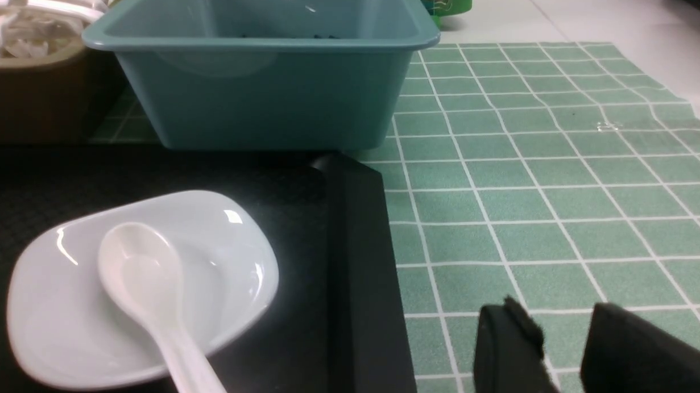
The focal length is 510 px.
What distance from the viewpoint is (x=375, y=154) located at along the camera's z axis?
0.414 m

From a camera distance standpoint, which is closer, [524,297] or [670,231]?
[524,297]

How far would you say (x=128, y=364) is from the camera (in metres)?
0.246

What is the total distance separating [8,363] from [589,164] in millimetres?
400

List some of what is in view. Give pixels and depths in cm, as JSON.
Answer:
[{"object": "black tray", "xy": [356, 249], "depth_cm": 28.1}, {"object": "tiled worktop", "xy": [527, 181], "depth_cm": 38.6}, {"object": "spoon", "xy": [137, 266], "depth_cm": 29.0}, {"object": "white plate", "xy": [231, 260], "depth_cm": 28.9}, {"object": "blue bin", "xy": [260, 100], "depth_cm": 35.4}]

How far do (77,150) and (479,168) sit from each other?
1.004ft

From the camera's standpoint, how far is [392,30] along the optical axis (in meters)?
0.441

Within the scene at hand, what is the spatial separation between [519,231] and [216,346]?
0.670ft

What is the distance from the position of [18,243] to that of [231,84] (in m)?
0.165

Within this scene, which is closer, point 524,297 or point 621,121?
point 524,297

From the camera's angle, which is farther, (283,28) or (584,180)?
(283,28)

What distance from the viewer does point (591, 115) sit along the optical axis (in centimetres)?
47.3

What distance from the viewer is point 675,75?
55.8 cm

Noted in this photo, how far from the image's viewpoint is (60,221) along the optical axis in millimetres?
341

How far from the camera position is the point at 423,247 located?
1.070 ft

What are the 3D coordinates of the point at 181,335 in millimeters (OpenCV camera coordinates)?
(-82, 68, 255)

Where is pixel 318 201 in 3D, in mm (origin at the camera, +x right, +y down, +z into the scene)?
(-22, 4, 357)

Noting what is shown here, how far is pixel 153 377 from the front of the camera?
0.234m
